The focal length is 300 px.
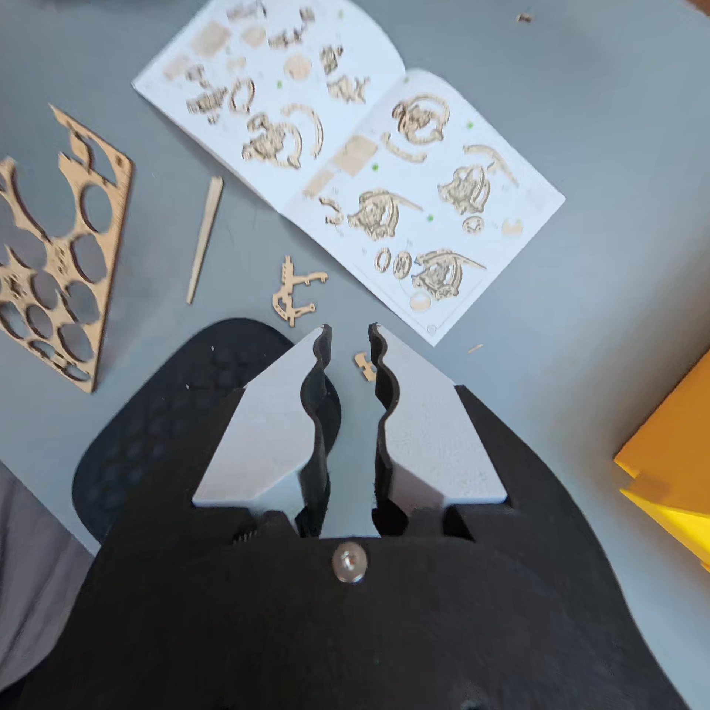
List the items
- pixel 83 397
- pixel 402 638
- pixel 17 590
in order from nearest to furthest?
pixel 402 638 → pixel 83 397 → pixel 17 590

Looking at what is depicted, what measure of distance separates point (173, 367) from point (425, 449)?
0.186 metres

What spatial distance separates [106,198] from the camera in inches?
8.89

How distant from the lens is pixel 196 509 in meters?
0.062

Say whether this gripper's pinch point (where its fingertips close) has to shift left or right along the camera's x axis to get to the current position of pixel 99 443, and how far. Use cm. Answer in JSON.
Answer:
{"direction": "left", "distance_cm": 16.8}

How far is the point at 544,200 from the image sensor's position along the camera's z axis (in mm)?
210

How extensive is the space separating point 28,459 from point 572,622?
324 mm

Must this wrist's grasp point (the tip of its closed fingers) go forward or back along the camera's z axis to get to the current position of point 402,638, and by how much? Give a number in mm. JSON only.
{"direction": "back", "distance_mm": 111}

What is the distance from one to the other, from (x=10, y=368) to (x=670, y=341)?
0.473 m

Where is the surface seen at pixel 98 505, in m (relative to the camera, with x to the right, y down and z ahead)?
(-0.168, 0.099, 0.196)

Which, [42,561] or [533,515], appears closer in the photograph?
[533,515]

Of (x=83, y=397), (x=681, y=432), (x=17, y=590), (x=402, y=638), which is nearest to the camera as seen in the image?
(x=402, y=638)

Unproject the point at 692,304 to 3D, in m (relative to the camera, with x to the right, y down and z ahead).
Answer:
(0.231, -0.034, 0.204)

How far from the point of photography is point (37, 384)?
220 mm

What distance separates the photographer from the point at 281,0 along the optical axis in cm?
21.8

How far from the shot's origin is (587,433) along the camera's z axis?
0.204 meters

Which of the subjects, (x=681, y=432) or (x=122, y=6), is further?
(x=122, y=6)

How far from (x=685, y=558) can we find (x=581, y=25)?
37.8cm

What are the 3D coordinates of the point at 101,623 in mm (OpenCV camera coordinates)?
(-40, 42, 47)

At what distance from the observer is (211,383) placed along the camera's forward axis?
19.7 cm

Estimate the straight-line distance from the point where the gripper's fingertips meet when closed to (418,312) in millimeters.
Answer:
76

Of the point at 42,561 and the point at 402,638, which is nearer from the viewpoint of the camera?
the point at 402,638

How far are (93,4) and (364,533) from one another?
45.3cm

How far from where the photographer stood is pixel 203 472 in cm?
6.9

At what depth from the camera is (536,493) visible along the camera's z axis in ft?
0.212

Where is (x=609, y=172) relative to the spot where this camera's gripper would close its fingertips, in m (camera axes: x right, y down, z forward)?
(0.182, -0.116, 0.057)

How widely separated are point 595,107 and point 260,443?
31.1cm
